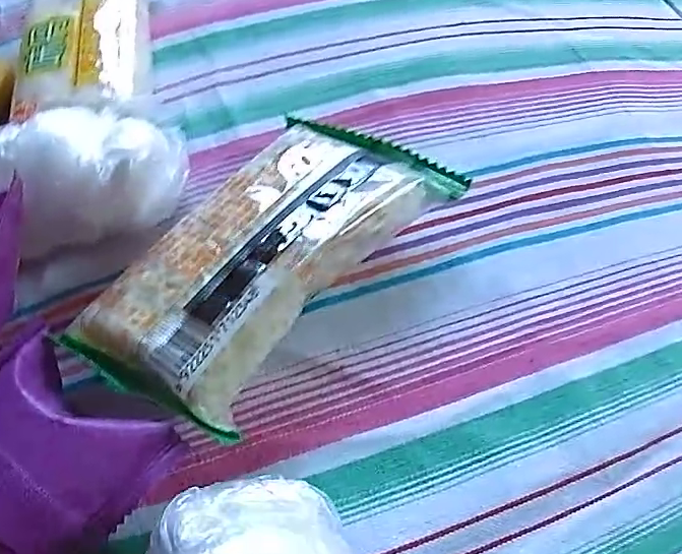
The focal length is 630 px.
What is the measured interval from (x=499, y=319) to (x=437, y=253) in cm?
2.7

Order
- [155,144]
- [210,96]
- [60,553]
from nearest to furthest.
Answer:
[60,553] < [155,144] < [210,96]

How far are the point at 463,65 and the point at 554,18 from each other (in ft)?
0.228

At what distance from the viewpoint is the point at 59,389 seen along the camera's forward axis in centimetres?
14.6

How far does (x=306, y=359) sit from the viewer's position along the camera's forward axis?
0.549ft

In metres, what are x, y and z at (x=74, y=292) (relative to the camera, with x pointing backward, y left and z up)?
(-0.176, 0.079, -0.002)

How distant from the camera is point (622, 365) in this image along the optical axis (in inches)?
6.80

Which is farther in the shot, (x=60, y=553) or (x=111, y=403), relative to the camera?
(x=111, y=403)

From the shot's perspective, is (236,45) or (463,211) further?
(236,45)

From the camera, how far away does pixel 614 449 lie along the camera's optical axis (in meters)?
0.158

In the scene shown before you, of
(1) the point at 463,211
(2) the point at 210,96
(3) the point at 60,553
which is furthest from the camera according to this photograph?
(2) the point at 210,96

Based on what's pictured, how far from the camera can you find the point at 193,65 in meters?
0.230

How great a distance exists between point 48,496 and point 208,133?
5.36 inches

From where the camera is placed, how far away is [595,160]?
0.216m

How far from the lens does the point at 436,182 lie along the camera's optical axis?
0.178m

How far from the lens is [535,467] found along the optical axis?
154 millimetres

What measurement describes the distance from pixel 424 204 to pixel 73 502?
0.122 metres

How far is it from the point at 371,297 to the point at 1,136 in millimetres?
118

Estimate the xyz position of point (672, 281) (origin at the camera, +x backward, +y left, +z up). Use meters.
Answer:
(-0.192, -0.112, 0.006)

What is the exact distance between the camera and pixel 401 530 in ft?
0.470

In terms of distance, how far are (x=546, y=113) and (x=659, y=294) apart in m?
0.080

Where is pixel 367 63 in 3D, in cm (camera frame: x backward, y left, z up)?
(-23.3, -1.2, 8.4)

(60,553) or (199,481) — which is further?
(199,481)
